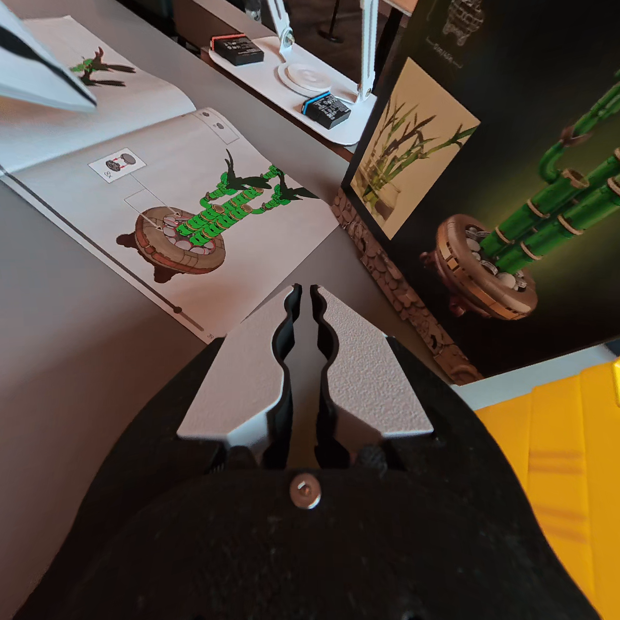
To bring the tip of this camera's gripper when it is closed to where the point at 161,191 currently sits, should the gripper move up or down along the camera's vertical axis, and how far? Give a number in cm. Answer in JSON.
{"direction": "up", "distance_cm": 8.3}

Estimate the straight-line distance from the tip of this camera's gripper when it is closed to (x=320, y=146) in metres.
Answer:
0.23

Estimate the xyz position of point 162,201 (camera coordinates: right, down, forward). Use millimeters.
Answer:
(-117, -85, 206)

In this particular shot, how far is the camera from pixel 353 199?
22.2 cm

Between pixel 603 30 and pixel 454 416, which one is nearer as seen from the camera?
pixel 454 416

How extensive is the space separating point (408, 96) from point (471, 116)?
4.6cm

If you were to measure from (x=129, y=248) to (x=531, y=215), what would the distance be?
238mm

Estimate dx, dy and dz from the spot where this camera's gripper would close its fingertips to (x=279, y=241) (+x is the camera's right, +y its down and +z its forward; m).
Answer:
(-0.024, -0.044, 0.065)

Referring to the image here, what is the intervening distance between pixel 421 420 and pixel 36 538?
0.16m

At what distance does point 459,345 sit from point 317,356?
3.85 inches

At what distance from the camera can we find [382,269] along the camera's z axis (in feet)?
0.70

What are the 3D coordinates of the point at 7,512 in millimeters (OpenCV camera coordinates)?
(-128, 86, 110)

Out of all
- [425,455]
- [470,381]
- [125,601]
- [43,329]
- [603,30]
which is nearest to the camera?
[125,601]

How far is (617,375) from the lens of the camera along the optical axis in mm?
108

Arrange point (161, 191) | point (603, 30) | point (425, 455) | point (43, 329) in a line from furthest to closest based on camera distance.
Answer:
point (161, 191)
point (43, 329)
point (603, 30)
point (425, 455)

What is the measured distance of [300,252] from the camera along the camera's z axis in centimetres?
21.9

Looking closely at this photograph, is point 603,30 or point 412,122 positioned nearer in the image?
point 603,30

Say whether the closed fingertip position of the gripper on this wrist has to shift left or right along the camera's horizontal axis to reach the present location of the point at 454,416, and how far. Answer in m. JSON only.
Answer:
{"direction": "right", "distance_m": 0.039}

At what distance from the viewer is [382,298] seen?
0.718 ft

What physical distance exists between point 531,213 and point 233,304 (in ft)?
0.57

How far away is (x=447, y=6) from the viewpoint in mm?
128

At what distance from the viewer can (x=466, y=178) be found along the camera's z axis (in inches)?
5.62

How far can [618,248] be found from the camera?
0.344 feet

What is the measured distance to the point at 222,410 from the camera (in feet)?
0.23

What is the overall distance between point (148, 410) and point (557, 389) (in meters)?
0.18

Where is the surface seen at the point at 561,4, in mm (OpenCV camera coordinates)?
(95, -115, 98)

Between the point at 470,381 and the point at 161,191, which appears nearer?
the point at 470,381
